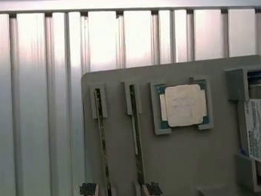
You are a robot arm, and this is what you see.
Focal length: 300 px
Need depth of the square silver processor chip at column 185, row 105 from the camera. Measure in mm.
The square silver processor chip at column 185, row 105 sits about 319 millimeters away.
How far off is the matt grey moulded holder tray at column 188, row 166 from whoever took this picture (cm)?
33.2 centimeters or so.
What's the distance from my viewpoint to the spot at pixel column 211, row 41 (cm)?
I'd say 34.4 centimeters.
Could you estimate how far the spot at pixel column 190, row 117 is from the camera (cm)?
32.0 centimeters or so.
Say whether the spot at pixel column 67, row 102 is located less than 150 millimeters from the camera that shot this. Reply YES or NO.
NO.
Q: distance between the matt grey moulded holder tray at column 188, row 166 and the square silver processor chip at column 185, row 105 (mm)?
I get 69 millimeters.
